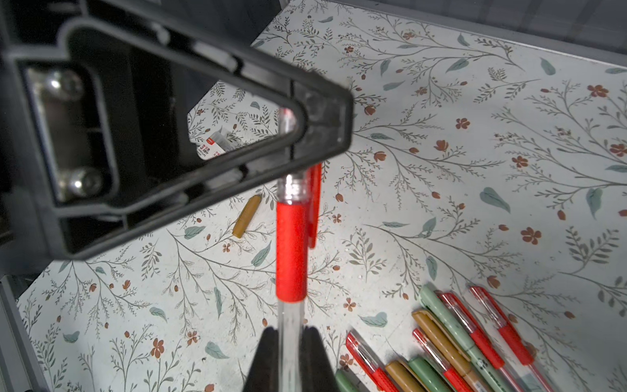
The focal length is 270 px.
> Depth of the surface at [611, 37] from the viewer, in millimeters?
~368 millimeters
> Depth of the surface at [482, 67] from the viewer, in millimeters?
~384 millimeters
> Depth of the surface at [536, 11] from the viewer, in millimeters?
~391 millimeters
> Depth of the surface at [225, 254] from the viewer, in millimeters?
~346 millimeters
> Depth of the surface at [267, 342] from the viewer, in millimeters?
~76 millimeters
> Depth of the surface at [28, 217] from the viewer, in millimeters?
~65 millimeters
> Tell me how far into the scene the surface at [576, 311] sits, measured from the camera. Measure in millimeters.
~260 millimeters
